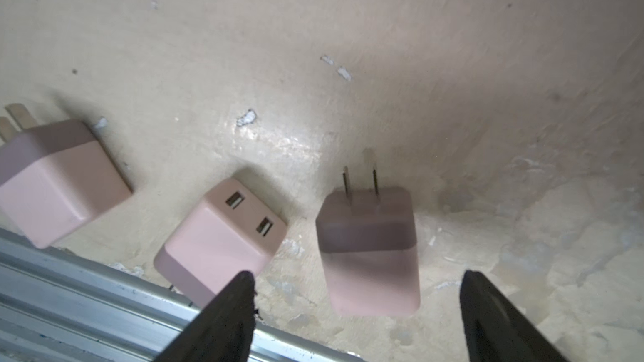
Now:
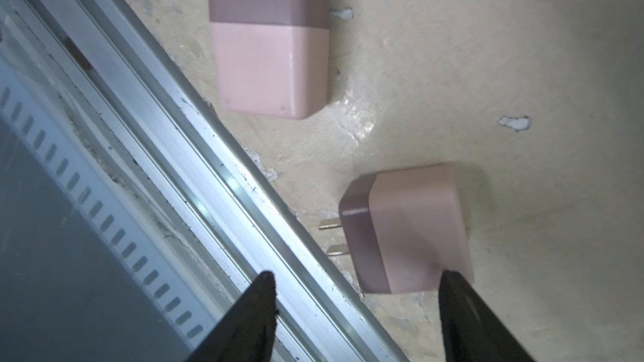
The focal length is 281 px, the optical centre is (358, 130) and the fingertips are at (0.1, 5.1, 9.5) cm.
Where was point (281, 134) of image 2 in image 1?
[123, 235]
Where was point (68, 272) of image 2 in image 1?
out of view
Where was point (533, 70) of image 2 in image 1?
[228, 77]
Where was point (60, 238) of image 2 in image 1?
out of view
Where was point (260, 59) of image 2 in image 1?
[35, 196]
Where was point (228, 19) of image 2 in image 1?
out of view
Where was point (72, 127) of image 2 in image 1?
out of view
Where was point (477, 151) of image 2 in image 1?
[242, 153]
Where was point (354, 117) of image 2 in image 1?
[157, 187]
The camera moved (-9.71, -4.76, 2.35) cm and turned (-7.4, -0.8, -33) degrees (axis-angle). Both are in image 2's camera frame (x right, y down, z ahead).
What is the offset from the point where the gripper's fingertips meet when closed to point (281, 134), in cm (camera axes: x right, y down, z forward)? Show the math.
Same point in image 1: (123, 235)
Lens distortion: small
With the camera's turn undone = (123, 235) rotated by (7.4, 0.8, 33) degrees = (122, 58)
Shift in x = 122 - 281 = -159 px
Pixels from centre = 122 - 358 = -236 px
Depth = (focal length * move right - pixels from centre * move ahead) / shift = (281 * (-9.71) - (-236) * 2.35) / (-159) = (-2728.51 - (-554.6)) / (-159) = -2173.91 / (-159) = 13.7 cm
Right of the camera = (x - centre x) * depth / focal length = (281 - 358) * 13.7 / 281 = -3.8 cm
Down from the camera = (y - centre y) * depth / focal length = (134 - 130) * 13.7 / 281 = 0.2 cm
Offset = (right, down, depth) - fingertips = (-3.8, 0.2, 13.7) - (0.1, 5.1, 9.5) = (-3.9, -4.9, 4.2) cm
Between the fingers? no
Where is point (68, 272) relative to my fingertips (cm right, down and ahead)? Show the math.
Same point in image 1: out of view, so can't triangulate
Depth: about 20.7 cm
Right of the camera: about -21.6 cm
Down from the camera: about 9.8 cm
Offset = (right, down, depth) - fingertips = (-21.6, 9.8, 20.7) - (0.1, 5.1, 9.5) = (-21.7, 4.7, 11.2) cm
Between the fingers? no
